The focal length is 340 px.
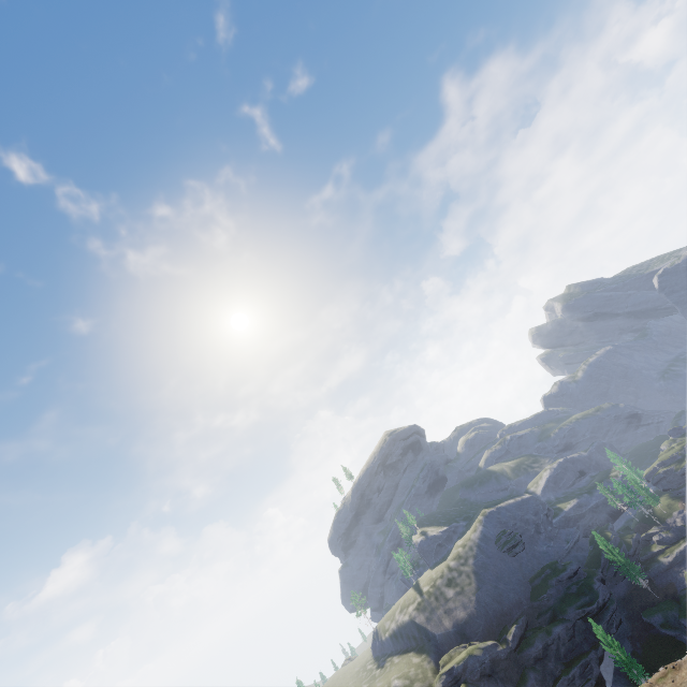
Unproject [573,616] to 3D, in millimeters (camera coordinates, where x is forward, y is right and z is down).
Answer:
(73375, 49184, 58356)

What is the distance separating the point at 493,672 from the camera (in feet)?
224

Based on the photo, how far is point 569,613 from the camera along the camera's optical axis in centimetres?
7381

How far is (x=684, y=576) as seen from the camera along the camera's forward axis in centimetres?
7375

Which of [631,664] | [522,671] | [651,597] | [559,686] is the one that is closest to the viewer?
[631,664]

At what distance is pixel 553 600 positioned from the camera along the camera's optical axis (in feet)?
256

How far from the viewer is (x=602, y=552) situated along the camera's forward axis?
79.6m

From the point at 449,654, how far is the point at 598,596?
34358mm

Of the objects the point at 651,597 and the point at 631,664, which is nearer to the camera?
the point at 631,664

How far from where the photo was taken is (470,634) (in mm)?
77750

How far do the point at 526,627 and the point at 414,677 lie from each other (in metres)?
27.0

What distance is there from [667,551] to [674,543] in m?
2.53

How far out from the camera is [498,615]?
79.4 metres

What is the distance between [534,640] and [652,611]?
25.9m

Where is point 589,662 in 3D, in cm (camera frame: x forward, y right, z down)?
(6750, 4841, 6275)

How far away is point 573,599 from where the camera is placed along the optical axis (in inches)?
2977

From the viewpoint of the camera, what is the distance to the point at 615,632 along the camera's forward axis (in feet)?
233

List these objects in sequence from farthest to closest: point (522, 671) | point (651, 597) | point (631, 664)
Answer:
point (651, 597) > point (522, 671) > point (631, 664)

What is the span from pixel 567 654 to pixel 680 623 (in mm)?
22585

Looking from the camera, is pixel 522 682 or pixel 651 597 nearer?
pixel 522 682

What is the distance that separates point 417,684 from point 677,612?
181 feet

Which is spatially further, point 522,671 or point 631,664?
point 522,671

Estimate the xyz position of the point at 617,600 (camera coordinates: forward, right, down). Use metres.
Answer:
(79.31, 63.33, 59.36)
